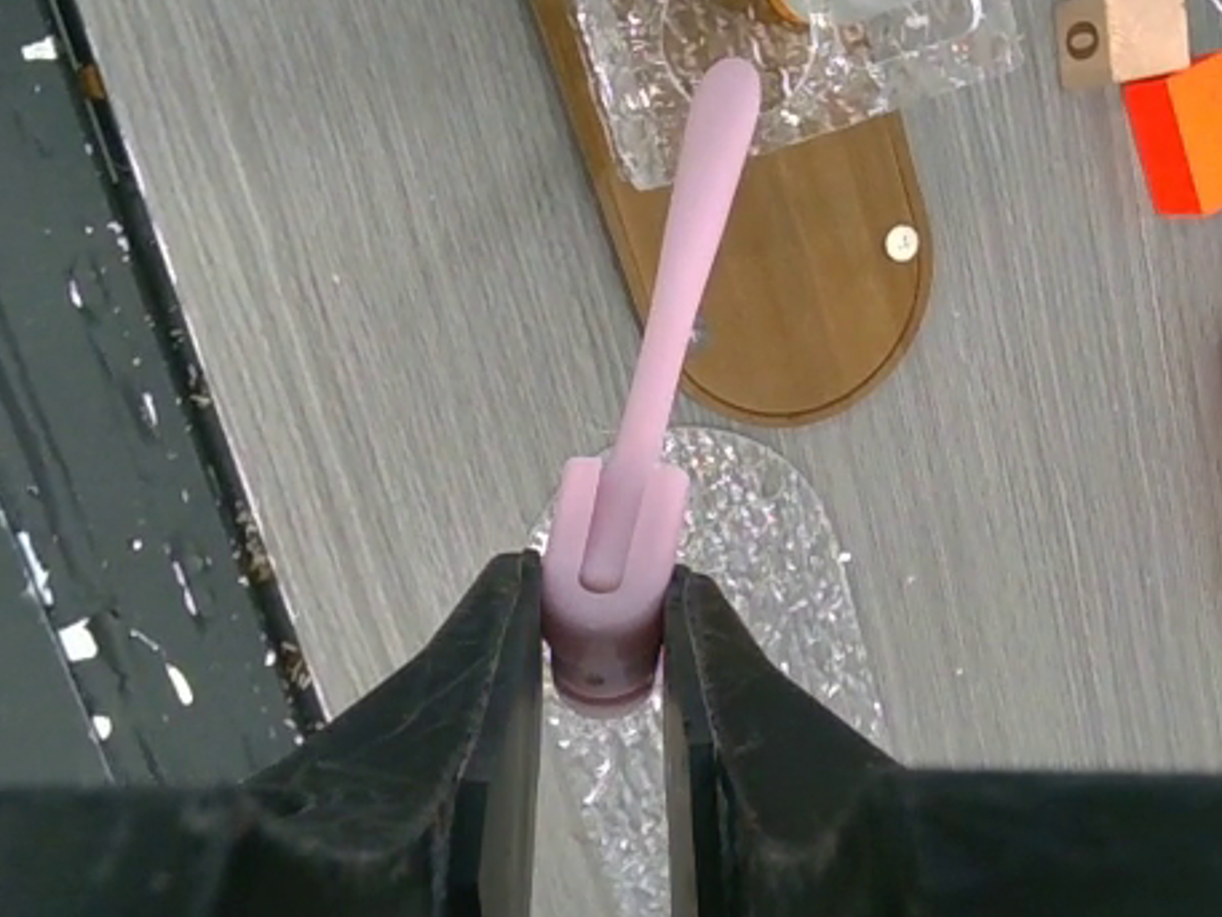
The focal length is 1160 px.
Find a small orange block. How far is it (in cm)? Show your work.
Position in the image: (1188, 108)
Endpoints: (1176, 72), (1214, 211)
Size in pixels = sqrt((1214 - 1176)^2 + (211 - 72)^2) = 144 px
Actual size: about 5.0 cm
Depth = focal length * actual size / size in pixels = 1160 * 5.0 / 144 = 40.3 cm
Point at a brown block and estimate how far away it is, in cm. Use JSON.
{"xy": [1124, 36], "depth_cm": 37.6}
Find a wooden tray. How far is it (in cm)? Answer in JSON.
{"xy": [811, 314], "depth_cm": 37.4}
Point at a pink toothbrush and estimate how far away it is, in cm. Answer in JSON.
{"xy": [621, 501], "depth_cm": 14.1}
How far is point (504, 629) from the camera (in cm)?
11.3
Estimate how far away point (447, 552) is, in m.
0.388
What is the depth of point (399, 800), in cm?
7.5
